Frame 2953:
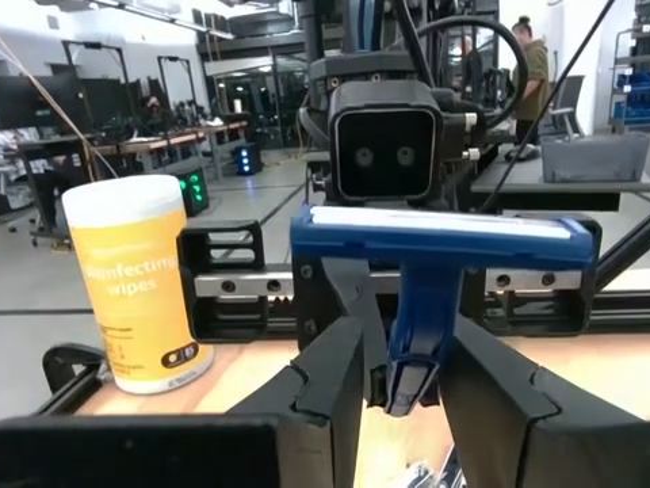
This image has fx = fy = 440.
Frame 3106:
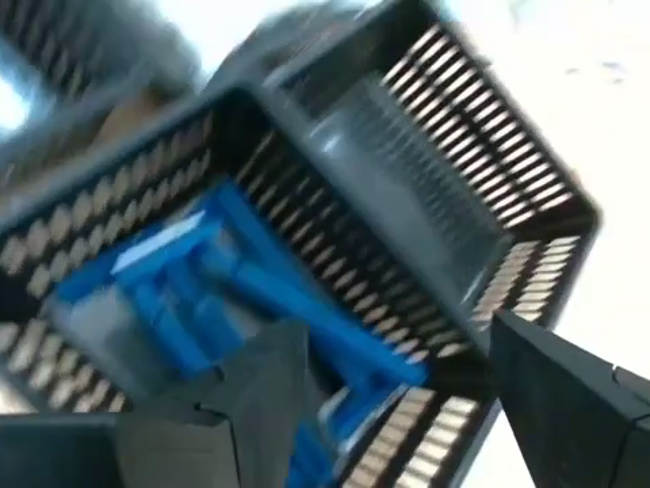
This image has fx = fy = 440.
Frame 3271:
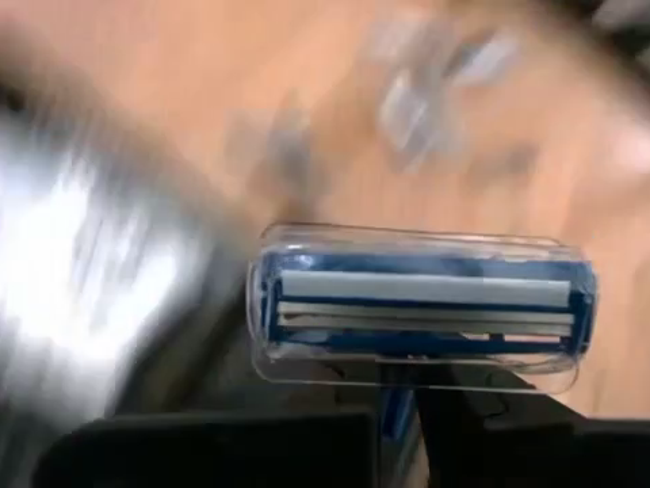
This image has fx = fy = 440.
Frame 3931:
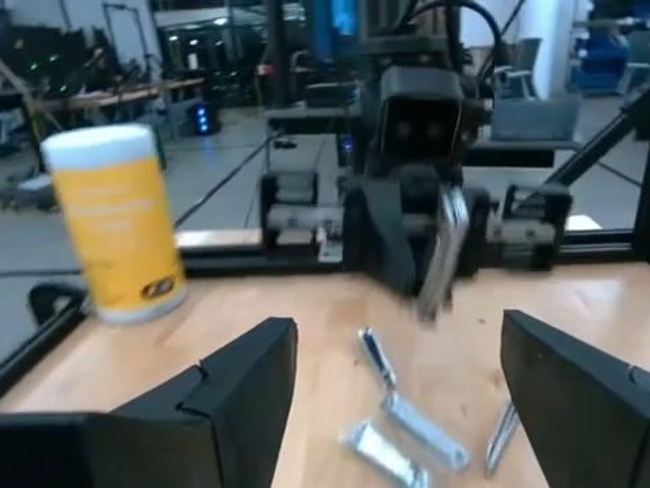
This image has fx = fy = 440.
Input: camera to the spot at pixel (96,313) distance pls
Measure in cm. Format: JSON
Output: {"answer_cm": 55.0}
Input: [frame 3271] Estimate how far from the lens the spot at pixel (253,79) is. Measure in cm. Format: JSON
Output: {"answer_cm": 32.9}
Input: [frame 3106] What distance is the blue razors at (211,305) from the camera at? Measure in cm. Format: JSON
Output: {"answer_cm": 16.3}
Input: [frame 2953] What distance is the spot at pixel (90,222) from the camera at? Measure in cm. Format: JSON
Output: {"answer_cm": 41.3}
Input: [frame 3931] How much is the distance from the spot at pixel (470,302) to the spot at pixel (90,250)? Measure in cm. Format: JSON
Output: {"answer_cm": 43.2}
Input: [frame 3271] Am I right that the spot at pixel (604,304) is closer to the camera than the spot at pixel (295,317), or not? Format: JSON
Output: {"answer": false}
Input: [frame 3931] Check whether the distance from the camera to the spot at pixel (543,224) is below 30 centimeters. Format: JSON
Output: {"answer": true}
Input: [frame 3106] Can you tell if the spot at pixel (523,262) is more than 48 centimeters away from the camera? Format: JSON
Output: {"answer": false}
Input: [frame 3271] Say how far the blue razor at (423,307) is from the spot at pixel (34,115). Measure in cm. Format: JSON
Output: {"answer_cm": 22.7}
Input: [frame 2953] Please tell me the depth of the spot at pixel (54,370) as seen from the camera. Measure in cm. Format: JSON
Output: {"answer_cm": 51.6}
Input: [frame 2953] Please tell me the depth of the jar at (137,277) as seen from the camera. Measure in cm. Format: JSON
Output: {"answer_cm": 42.9}
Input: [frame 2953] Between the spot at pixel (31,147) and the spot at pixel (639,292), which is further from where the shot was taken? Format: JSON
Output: {"answer": "spot at pixel (31,147)"}
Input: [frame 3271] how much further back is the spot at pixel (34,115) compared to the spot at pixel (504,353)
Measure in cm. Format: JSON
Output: {"answer_cm": 14.9}
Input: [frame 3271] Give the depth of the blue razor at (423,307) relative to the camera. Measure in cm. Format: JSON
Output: {"answer_cm": 7.0}
